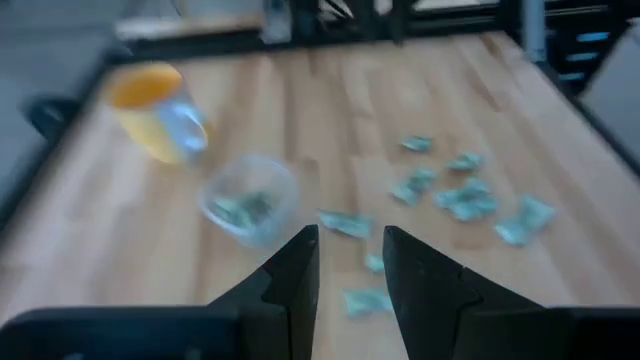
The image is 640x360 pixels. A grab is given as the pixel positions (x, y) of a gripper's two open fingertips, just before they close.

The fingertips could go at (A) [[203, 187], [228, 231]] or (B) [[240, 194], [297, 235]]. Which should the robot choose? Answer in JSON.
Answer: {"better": "B", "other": "finger_hits_object"}

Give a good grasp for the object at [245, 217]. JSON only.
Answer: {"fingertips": [[203, 235], [272, 188]]}

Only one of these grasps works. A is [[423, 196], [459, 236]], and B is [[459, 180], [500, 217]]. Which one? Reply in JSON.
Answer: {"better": "B", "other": "misses"}

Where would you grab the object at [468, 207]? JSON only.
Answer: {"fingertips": [[450, 184], [487, 222]]}

